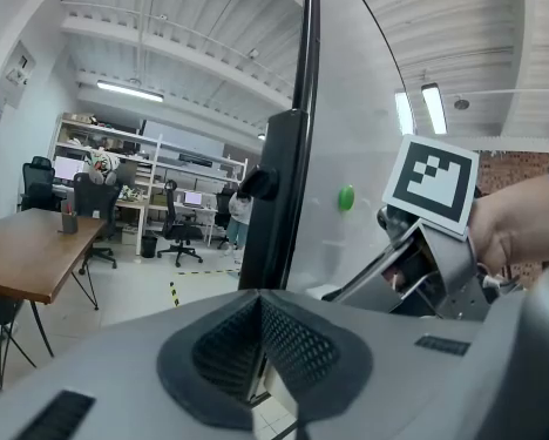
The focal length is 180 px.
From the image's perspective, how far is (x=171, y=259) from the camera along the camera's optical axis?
2565 millimetres

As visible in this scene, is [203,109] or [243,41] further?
[203,109]

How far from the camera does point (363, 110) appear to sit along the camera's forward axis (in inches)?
10.42

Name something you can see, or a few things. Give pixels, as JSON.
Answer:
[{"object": "wooden worktop", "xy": [28, 249]}]

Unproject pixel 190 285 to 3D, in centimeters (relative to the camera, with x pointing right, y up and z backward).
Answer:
(-106.2, -87.1, -209.1)

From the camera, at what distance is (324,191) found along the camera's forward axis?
20.4cm

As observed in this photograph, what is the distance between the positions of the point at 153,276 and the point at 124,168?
81.65 inches

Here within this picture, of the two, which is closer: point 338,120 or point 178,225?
point 338,120

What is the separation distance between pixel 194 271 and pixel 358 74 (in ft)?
9.183

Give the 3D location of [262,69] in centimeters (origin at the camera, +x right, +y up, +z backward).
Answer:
(-14.9, 234.4, -219.7)

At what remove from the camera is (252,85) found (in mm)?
2405

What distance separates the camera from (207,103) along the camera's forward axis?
11.172ft

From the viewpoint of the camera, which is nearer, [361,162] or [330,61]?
[330,61]

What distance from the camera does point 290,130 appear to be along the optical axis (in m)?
0.129

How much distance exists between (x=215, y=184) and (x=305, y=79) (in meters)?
5.355

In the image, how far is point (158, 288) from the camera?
1.802 meters

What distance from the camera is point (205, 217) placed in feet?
14.562

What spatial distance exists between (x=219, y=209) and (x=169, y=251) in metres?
1.560
